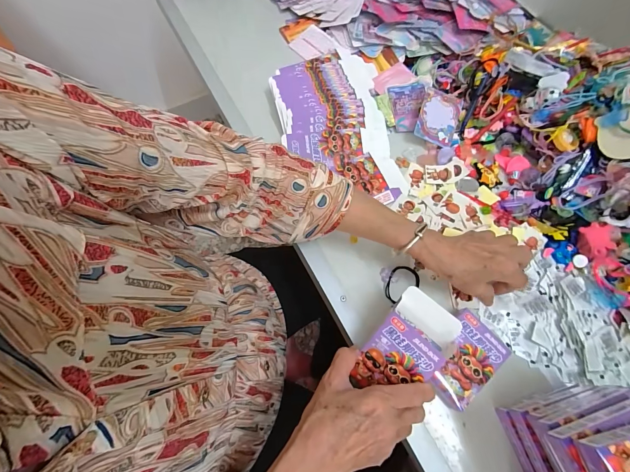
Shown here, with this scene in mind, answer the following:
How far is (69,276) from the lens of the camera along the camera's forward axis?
17.1 cm

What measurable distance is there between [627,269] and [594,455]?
0.26m

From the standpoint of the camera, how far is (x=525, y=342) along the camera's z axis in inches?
14.04

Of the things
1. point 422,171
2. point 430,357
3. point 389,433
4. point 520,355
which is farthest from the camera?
point 422,171

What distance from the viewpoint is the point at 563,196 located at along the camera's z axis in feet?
1.32

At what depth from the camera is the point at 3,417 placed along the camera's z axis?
0.14 m

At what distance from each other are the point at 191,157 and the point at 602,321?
48.1 cm

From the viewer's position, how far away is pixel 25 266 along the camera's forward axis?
153mm

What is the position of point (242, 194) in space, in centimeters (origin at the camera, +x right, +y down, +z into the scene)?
(-6.9, -4.0, 28.2)

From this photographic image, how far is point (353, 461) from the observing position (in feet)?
0.84

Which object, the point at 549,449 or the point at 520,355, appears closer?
the point at 549,449

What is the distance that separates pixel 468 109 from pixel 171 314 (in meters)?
0.51

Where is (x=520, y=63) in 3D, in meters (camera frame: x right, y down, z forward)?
(0.308, -0.259, 0.445)

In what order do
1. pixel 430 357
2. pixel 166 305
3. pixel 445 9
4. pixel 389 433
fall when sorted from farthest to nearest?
pixel 445 9 > pixel 430 357 > pixel 389 433 > pixel 166 305

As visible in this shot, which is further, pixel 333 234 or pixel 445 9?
pixel 445 9

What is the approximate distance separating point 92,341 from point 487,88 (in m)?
0.57

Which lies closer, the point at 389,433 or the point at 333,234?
the point at 389,433

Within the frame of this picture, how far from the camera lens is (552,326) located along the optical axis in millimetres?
355

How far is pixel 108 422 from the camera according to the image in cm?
17.5

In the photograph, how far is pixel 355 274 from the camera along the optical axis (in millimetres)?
397

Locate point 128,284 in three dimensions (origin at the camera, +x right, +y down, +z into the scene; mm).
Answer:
(-130, 34, 207)

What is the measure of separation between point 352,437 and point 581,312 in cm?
31.2

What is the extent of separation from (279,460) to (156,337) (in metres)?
0.15
